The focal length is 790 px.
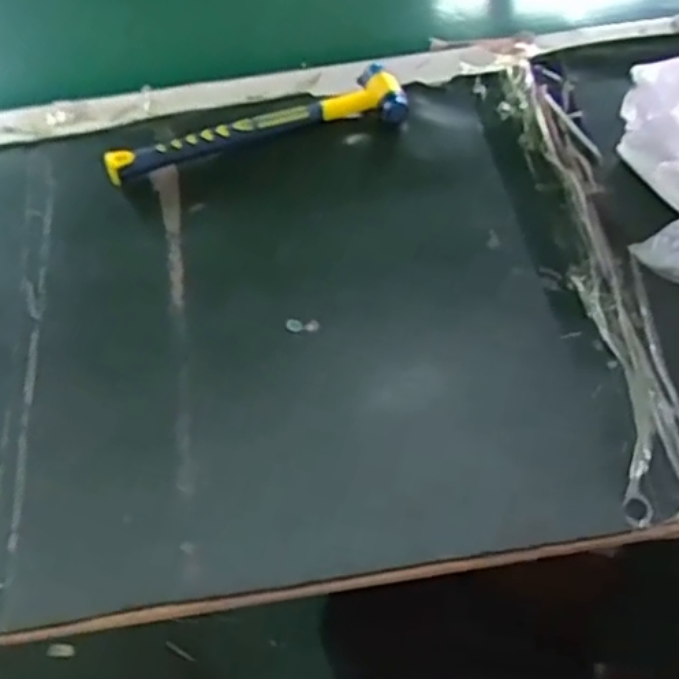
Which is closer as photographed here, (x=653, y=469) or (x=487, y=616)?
(x=653, y=469)

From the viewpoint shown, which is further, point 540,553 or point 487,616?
point 487,616

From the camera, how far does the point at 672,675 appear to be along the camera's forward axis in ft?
2.45

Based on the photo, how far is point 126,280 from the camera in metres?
0.58

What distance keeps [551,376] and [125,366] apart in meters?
0.29

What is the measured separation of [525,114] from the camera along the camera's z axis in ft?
2.09

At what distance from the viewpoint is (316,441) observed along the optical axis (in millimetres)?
518

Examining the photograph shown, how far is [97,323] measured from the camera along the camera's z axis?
0.55m

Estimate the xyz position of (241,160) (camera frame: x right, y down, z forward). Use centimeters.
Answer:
(-7.8, -14.3, 62.3)

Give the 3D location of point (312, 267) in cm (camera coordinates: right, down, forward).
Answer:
(-2.0, -5.3, 57.2)

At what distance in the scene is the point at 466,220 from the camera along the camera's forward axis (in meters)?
0.60

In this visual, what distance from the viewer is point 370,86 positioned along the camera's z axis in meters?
0.66

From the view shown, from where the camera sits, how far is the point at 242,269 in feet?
1.88

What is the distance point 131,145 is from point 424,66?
10.20 inches

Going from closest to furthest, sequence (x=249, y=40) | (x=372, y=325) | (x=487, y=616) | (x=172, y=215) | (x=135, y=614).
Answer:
(x=135, y=614), (x=372, y=325), (x=172, y=215), (x=487, y=616), (x=249, y=40)

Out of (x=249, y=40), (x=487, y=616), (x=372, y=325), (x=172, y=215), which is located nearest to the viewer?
(x=372, y=325)

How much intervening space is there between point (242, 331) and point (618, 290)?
10.40 inches

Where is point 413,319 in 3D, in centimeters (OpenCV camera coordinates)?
(5.2, -1.4, 55.0)

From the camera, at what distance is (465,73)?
2.205ft

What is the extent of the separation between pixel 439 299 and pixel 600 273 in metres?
0.12

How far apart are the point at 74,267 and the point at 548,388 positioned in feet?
1.13

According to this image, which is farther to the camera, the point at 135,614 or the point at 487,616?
the point at 487,616

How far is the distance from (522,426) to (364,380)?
108mm
